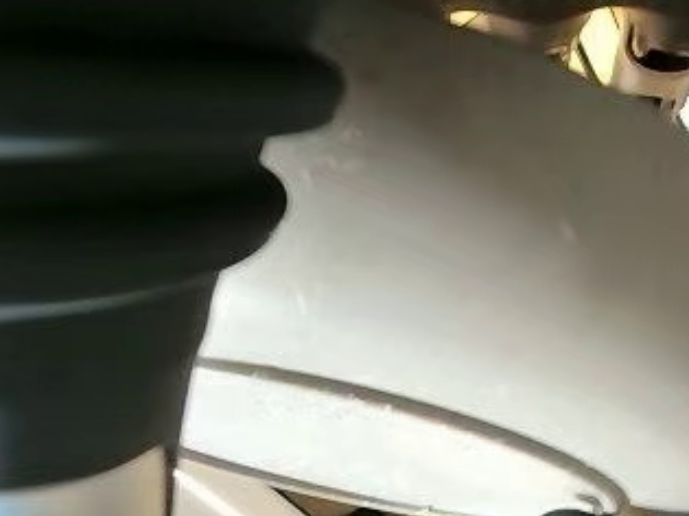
- So which is further, point (399, 374) or point (388, 143)?
(a) point (388, 143)
(b) point (399, 374)
- (b) point (399, 374)
- Any idea how far point (526, 60) is from point (84, 418)?
(a) 3.0 inches
(b) 1.1 inches
(c) 1.5 inches
(d) 2.2 inches
- (a) 3.0 inches
- Can you tell me whether point (517, 366) or point (526, 60) is closer to the camera?
(a) point (526, 60)
(b) point (517, 366)
- (a) point (526, 60)
- Say the depth of point (82, 64).
(a) 2.2 inches
(b) 1.3 inches
(c) 3.6 inches
- (a) 2.2 inches
- From the camera, how far is point (353, 86)?
(a) 3.7 inches
(b) 0.9 inches
(c) 1.5 inches
(d) 2.3 inches
- (a) 3.7 inches
- What depth would a depth sensor at the camera report for point (84, 418)?
(a) 2.6 inches
(b) 5.0 inches
(c) 1.3 inches
(d) 9.5 inches
- (a) 2.6 inches
